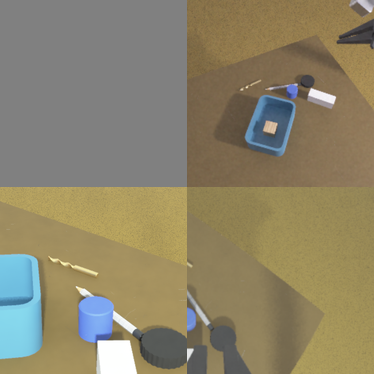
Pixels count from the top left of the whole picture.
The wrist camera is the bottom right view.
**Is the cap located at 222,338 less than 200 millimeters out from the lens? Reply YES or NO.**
NO

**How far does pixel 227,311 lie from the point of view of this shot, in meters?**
It's roughly 0.446 meters from the lens.

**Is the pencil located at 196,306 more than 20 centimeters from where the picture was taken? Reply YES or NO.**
YES

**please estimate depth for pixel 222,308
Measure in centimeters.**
The depth is 44.6 centimeters.

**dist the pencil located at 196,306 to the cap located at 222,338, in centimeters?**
Around 8.9 centimeters.

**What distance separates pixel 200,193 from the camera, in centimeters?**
Approximately 147.4 centimeters.

